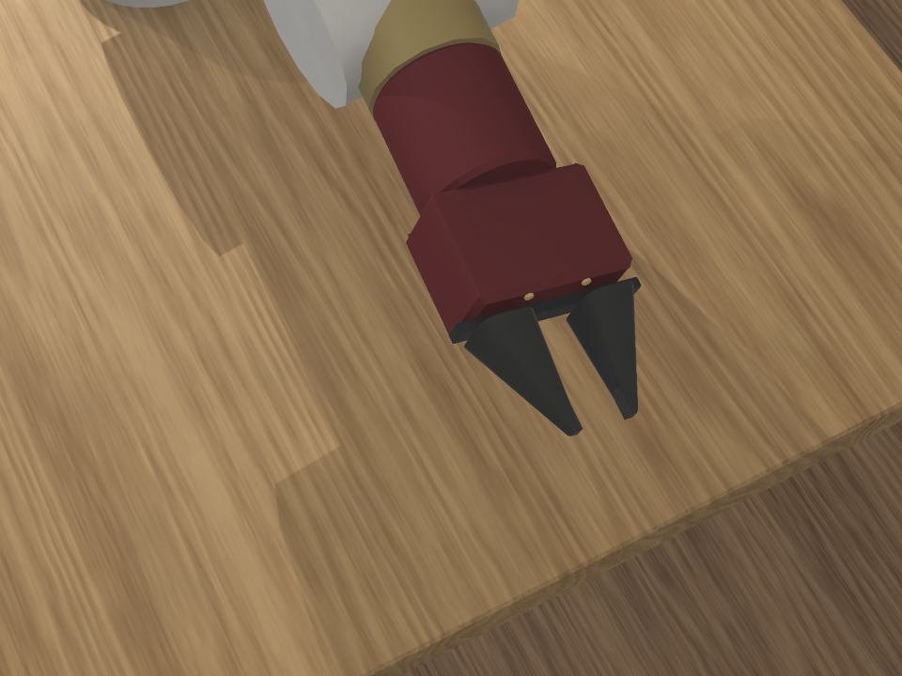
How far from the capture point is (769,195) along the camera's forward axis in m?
0.97

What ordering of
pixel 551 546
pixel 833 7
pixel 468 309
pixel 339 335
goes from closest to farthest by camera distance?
pixel 468 309 < pixel 551 546 < pixel 339 335 < pixel 833 7

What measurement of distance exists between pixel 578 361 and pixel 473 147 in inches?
7.47

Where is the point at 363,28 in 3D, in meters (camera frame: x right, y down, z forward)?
(-0.045, -0.158, 0.800)

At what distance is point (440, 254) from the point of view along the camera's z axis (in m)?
0.77

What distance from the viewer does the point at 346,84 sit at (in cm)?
81.5

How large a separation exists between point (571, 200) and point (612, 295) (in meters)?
0.05

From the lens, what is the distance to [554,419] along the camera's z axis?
2.472 feet

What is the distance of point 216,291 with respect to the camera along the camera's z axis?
37.21 inches

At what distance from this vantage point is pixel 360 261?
952 mm

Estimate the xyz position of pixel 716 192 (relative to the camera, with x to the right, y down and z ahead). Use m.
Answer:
(0.164, -0.090, 0.969)

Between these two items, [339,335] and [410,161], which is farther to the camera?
[339,335]

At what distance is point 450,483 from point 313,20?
0.873 feet

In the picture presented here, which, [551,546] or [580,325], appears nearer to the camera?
[580,325]

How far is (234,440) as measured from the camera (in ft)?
2.94

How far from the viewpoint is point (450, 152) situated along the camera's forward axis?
775 millimetres

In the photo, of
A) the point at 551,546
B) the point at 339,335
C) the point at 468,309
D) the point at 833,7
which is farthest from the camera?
the point at 833,7

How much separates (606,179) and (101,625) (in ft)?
1.32

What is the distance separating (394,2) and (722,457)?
1.023 feet

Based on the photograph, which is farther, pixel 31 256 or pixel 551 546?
pixel 31 256

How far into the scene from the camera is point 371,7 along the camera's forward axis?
2.622ft

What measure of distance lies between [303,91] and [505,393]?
0.26m

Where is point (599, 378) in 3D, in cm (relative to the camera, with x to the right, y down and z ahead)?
(8.6, 2.4, 90.9)
